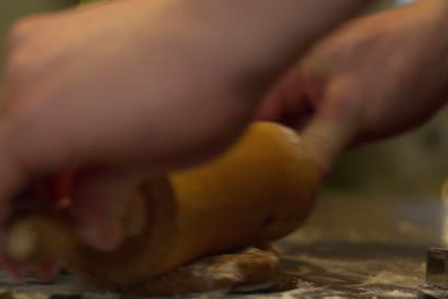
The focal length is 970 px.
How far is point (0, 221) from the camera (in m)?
0.413
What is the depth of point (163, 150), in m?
0.393
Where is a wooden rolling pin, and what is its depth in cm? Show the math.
Pixel: (190, 213)
Edges: (18, 258), (317, 168)
Apparent span = √((317 - 18)² + (258 - 168)²) = 312 px
Physical span ≈ 17.0 cm
Distance = focal length · physical span / apparent span = 970 · 17.0 / 312 = 52.9 cm
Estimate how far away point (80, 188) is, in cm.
41.4
